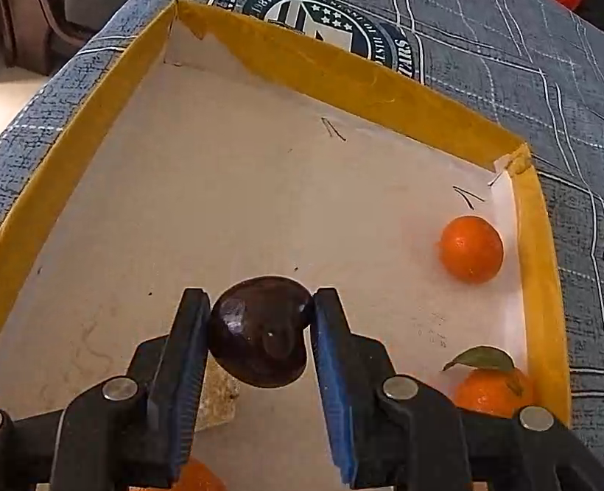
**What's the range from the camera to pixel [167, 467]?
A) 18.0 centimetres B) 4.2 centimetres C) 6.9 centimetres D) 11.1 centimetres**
C

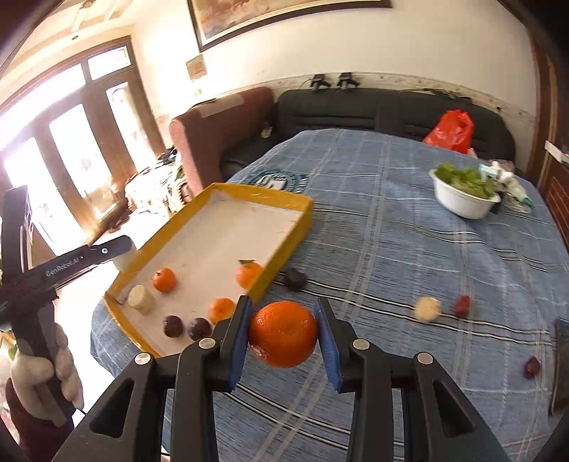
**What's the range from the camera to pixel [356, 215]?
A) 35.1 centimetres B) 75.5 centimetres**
A

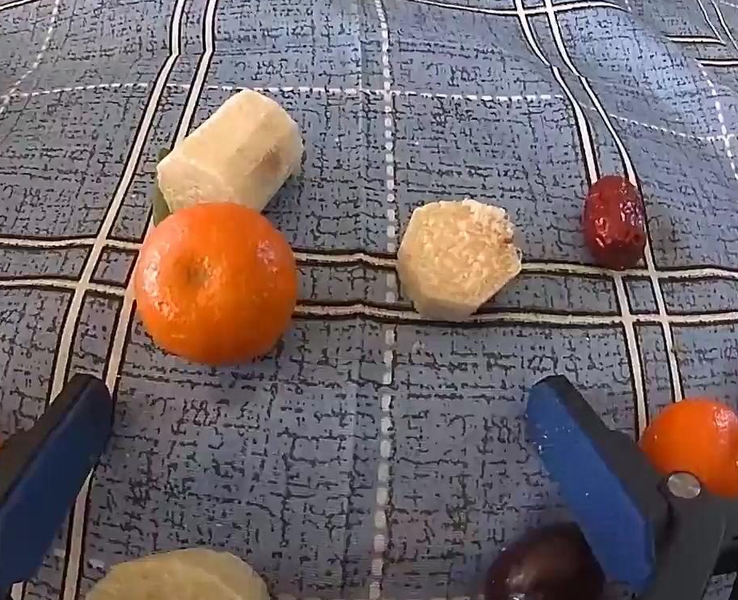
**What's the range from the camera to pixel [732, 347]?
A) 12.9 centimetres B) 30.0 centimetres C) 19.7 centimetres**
A

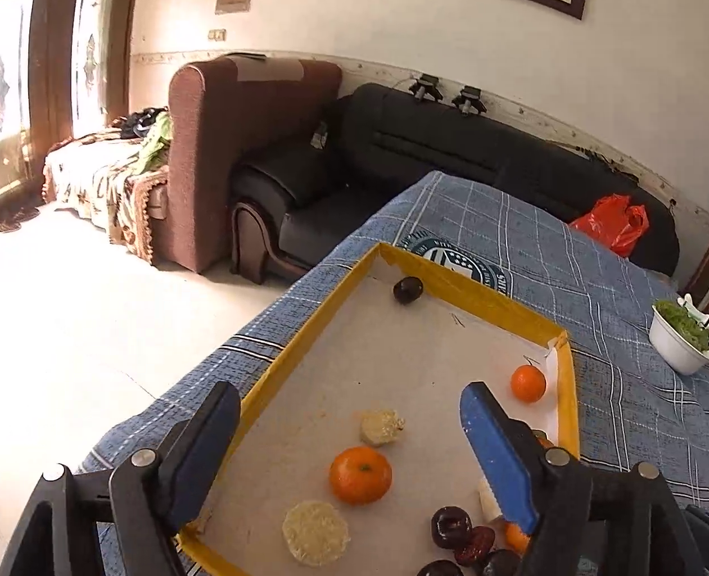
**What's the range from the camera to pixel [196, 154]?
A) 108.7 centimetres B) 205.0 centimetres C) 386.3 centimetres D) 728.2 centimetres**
A

